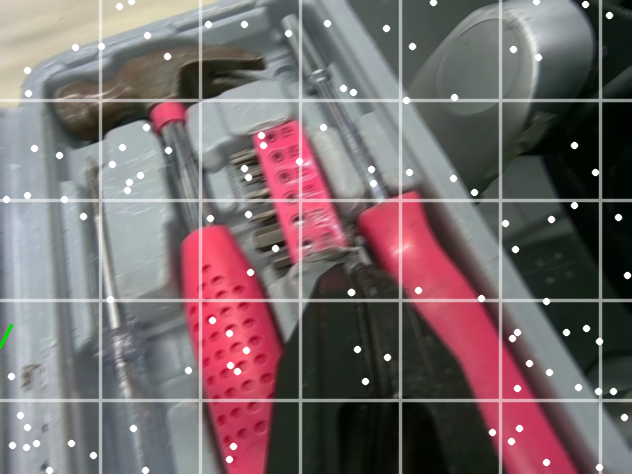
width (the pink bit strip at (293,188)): 0.6 inches
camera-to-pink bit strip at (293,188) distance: 4.1 inches
